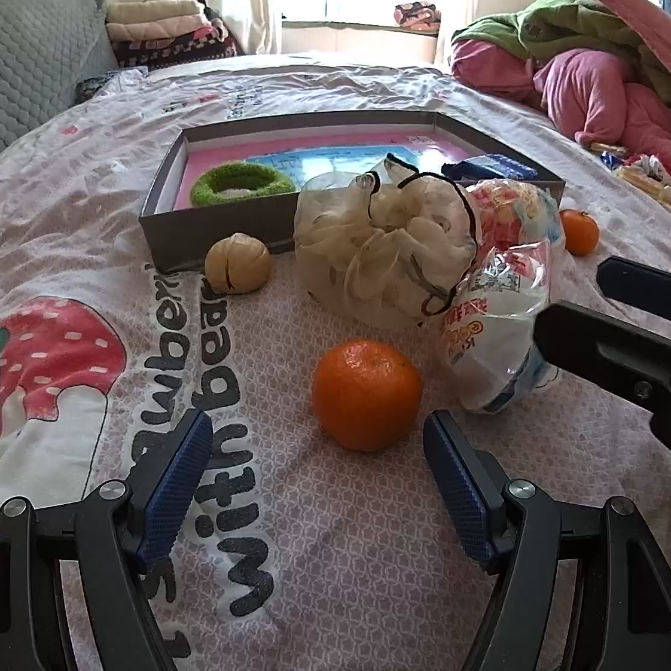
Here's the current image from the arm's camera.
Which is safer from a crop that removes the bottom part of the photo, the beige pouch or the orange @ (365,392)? The beige pouch.
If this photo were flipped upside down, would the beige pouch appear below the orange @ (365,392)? Yes.
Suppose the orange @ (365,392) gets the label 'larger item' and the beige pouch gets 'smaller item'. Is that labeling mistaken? Yes.
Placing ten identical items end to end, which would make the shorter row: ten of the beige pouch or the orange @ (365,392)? The orange.
